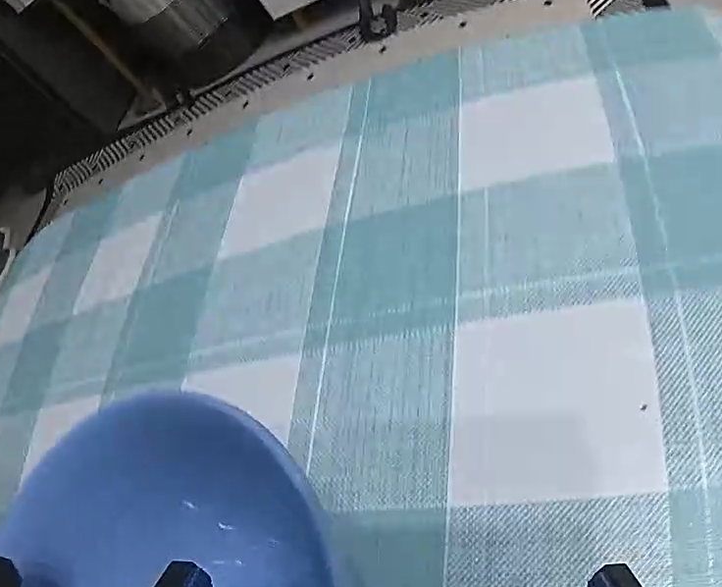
### the spot at pixel (207, 8) or the spot at pixel (489, 583) nearer to camera
Answer in a sentence.
The spot at pixel (489, 583) sits closer.

### From this vantage point, how far off is the spot at pixel (146, 558)? Answer in a sentence.
It's roughly 7.4 in from the lens.

### depth of the spot at pixel (87, 168)
Tell me briefly.
Roughly 73.5 in.

### What's the straight distance from the spot at pixel (146, 558) over to the spot at pixel (489, 583)? Tell me briefly.
About 4.7 in apart.

### Depth to the spot at pixel (74, 501), please. Tell me briefly.
Depth: 7.2 in.

